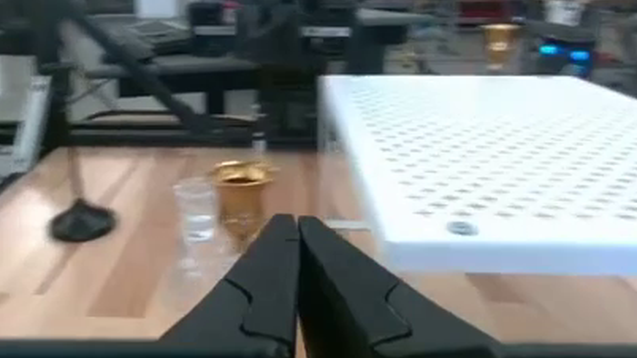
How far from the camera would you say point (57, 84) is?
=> Looks like 71.1 cm.
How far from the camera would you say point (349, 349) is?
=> Looks like 6.8 cm.
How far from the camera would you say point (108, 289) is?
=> Looks like 41.7 cm.
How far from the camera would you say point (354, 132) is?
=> Looks like 31.7 cm.
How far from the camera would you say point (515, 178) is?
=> Looks like 25.3 cm.
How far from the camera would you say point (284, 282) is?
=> Looks like 7.4 cm.
